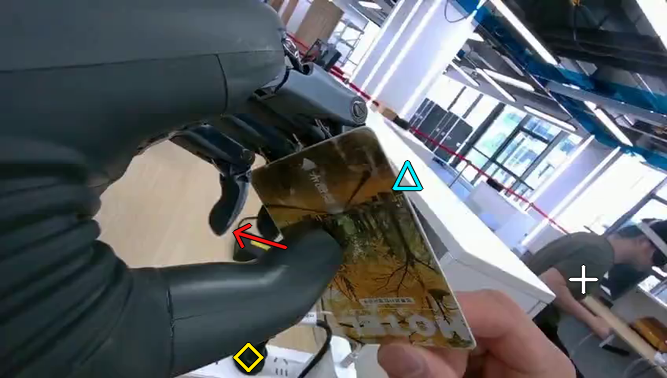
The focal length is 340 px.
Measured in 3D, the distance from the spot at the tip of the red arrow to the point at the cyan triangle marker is 32.6 cm.
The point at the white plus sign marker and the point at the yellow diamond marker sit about 189.4 cm from each other.
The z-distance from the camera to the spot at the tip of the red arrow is 61.1 cm.
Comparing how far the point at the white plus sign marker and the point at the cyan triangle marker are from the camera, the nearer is the point at the cyan triangle marker.
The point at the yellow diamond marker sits 35.9 cm from the camera.
